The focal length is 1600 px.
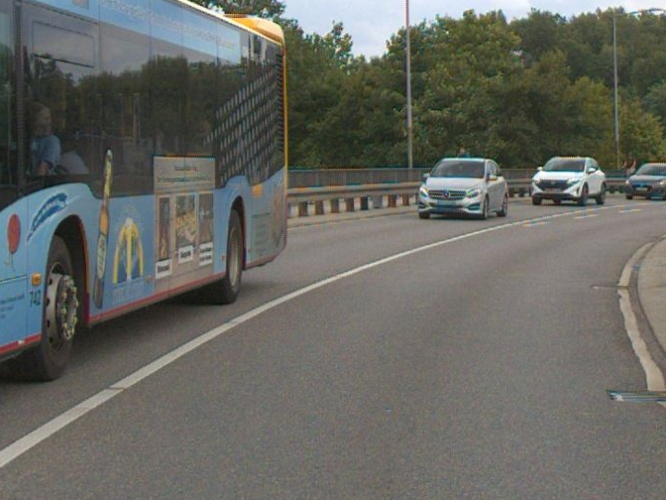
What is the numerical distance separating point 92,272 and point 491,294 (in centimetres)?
798

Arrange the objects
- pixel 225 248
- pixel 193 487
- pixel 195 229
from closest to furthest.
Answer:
pixel 193 487
pixel 195 229
pixel 225 248

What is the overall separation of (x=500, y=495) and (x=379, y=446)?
4.33 ft

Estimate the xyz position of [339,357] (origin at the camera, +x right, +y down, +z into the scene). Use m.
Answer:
(0.05, 0.79, 12.43)

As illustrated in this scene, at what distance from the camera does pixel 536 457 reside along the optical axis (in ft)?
27.6

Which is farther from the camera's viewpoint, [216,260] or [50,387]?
[216,260]

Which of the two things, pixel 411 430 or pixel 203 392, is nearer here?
pixel 411 430

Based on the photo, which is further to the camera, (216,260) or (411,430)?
(216,260)

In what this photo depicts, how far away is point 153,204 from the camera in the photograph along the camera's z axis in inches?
523

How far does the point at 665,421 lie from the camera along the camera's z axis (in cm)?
940

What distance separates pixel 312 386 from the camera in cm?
1093

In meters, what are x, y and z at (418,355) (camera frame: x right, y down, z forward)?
(0.68, 0.79, 12.63)

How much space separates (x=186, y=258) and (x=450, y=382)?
410cm

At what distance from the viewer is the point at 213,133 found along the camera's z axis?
16.8 metres

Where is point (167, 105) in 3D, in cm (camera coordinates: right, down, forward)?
(-178, -149, 1743)

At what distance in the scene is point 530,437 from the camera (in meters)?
9.01

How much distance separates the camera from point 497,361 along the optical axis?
41.2ft

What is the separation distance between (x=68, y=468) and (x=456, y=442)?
2.16 m

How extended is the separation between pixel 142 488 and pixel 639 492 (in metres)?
2.32

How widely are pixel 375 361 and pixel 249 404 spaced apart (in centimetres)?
234

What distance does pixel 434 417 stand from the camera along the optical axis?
31.6 ft

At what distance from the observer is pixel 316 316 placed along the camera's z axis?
51.1 feet

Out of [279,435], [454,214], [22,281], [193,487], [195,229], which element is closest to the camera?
[193,487]
